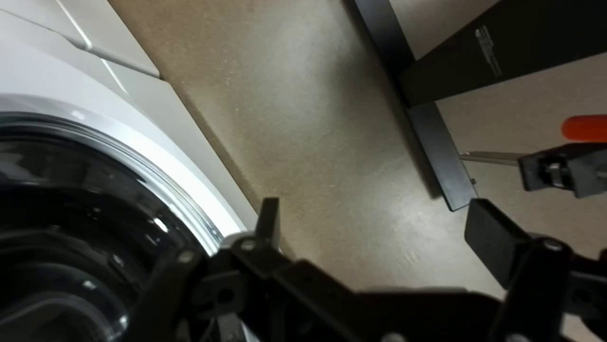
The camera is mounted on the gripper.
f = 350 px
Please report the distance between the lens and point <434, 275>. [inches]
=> 36.2
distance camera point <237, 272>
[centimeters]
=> 11.1
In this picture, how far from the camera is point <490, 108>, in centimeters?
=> 84.7
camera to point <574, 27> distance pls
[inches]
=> 10.8
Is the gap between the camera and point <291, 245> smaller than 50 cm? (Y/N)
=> N
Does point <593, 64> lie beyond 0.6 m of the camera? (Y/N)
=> Y
